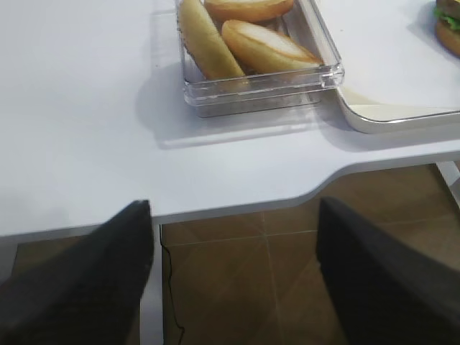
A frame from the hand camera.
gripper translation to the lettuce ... right: 24.0cm; up: 7.1cm; forward: 32.7cm
